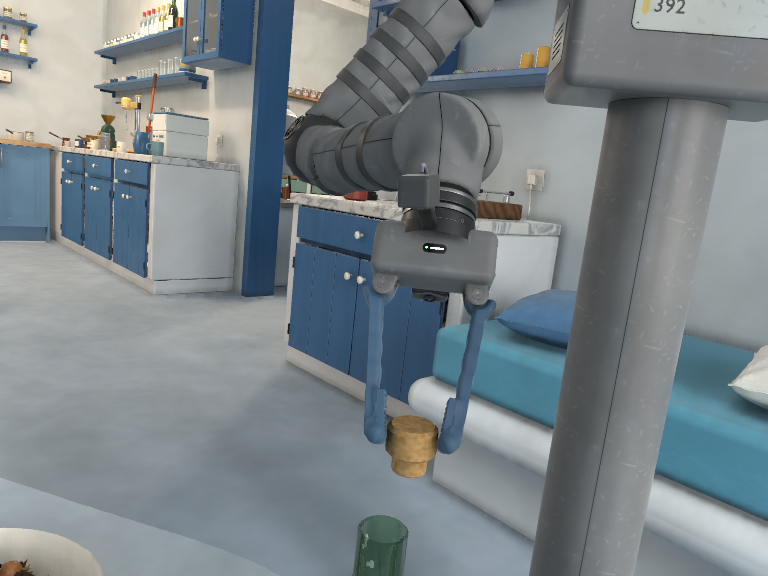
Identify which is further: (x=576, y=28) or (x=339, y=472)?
(x=339, y=472)

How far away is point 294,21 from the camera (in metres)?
7.243

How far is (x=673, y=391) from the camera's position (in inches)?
49.88

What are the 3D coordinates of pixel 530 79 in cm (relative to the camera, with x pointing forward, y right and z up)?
(216.1, 55.1, 78.4)

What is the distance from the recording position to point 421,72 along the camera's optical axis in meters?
0.752

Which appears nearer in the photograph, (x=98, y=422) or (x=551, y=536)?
(x=551, y=536)

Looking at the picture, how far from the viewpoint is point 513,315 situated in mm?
1534

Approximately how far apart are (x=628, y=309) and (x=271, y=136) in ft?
11.406

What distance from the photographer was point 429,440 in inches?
16.83

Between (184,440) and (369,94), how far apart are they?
4.884 feet

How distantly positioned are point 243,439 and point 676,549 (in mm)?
1293

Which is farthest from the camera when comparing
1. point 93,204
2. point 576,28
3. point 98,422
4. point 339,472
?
point 93,204

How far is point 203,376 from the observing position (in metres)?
2.445

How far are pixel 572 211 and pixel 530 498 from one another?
113.1 cm

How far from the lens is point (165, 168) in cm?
366.3

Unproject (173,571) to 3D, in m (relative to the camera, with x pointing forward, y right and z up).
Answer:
(0.699, -0.256, -0.345)

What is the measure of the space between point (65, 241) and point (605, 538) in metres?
5.566

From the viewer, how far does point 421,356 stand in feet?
6.658

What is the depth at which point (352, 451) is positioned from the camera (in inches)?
75.45

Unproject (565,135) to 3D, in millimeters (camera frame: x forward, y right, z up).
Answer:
(2196, 693, 583)

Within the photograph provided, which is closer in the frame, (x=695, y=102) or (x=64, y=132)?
(x=695, y=102)

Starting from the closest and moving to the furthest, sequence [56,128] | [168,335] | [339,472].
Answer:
[339,472] < [168,335] < [56,128]

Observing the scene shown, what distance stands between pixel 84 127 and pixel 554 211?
5.397 m
